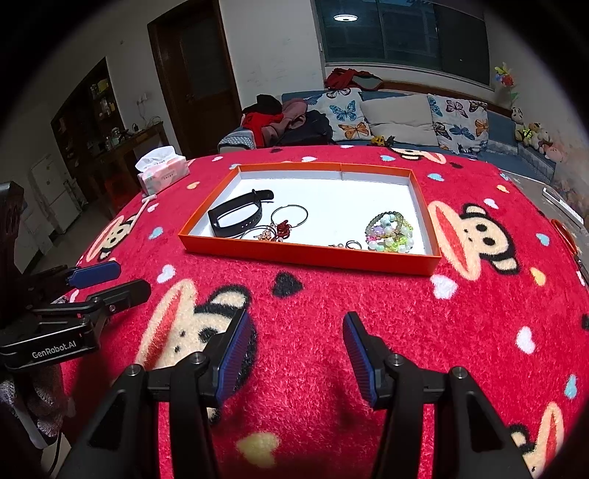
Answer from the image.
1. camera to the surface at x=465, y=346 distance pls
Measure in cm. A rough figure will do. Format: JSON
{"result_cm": 15}
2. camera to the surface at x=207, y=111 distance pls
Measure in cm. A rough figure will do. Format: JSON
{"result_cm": 194}
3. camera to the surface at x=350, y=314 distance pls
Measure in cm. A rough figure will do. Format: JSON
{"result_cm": 11}
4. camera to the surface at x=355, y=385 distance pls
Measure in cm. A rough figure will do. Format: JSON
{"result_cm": 15}
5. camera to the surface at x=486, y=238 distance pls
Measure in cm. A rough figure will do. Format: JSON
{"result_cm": 22}
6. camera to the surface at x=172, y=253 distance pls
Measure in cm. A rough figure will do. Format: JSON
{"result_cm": 29}
